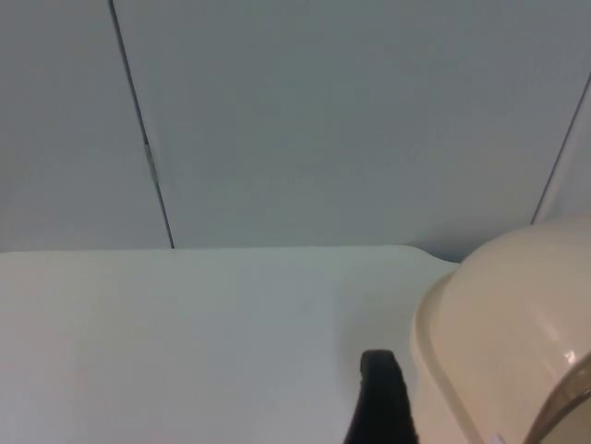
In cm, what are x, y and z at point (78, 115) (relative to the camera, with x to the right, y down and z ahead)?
(-19.5, -10.3, 50.5)

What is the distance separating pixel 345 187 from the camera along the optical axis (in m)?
0.57

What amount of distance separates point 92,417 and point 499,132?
44.5 centimetres

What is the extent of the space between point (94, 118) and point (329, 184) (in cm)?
22.8

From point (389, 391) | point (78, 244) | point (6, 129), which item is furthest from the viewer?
point (78, 244)

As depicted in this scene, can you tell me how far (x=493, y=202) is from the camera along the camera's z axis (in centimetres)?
59.6

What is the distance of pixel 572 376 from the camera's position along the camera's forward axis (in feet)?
0.89

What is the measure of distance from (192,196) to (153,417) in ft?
0.71

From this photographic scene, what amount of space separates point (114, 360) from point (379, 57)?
1.188 feet

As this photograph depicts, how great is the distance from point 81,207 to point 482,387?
0.43 metres

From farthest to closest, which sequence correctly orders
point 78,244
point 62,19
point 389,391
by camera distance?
point 78,244 > point 62,19 > point 389,391

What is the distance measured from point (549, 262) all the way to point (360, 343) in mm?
269

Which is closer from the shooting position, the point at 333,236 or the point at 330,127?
the point at 330,127

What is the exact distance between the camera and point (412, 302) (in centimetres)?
58.4

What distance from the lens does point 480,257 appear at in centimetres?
35.6

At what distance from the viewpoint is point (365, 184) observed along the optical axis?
57.3 cm

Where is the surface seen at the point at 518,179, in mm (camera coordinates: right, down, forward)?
(221, -53, 574)

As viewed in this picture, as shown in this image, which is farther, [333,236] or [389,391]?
[333,236]

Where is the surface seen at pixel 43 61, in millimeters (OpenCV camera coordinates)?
(-208, -139, 465)

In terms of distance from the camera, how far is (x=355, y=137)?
53.1 centimetres

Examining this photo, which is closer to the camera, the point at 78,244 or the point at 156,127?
the point at 156,127

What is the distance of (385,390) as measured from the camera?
0.320 ft

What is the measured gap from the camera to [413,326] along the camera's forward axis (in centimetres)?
40.6
